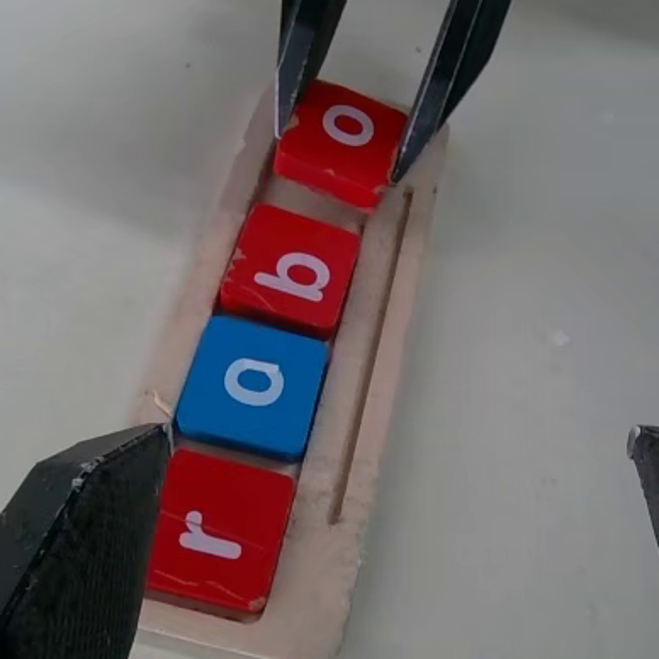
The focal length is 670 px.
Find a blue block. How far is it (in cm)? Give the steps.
Location: (257, 376)
Endpoints: (191, 371), (317, 406)
Apparent size = sqrt((317 - 191)^2 + (406 - 371)^2) = 131 px
Actual size: about 3.1 cm
Depth = focal length * actual size / apparent size = 670 * 3.1 / 131 = 15.9 cm
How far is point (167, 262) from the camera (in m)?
0.173
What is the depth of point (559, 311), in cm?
18.8
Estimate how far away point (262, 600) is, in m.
0.140
